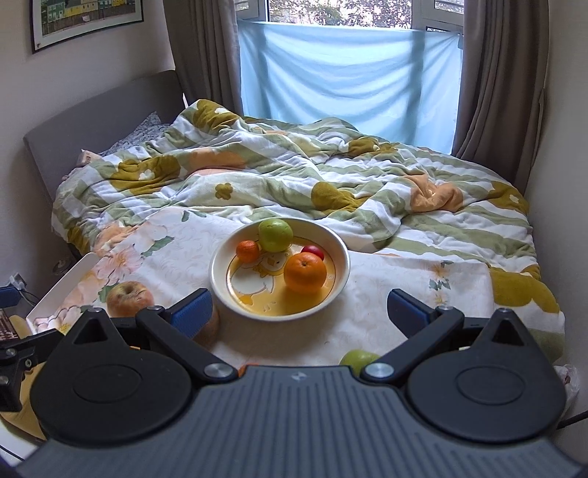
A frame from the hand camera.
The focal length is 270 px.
The camera sees the cream bowl at pixel x=340, y=268 at a depth of 0.381 m.
The distance separating the orange at pixel x=305, y=272 and the large yellow-red apple at pixel x=129, y=297 is roughly 0.235 m.
Seen from the camera, the rumpled striped quilt at pixel x=368, y=184 lies at a depth of 0.919 m.
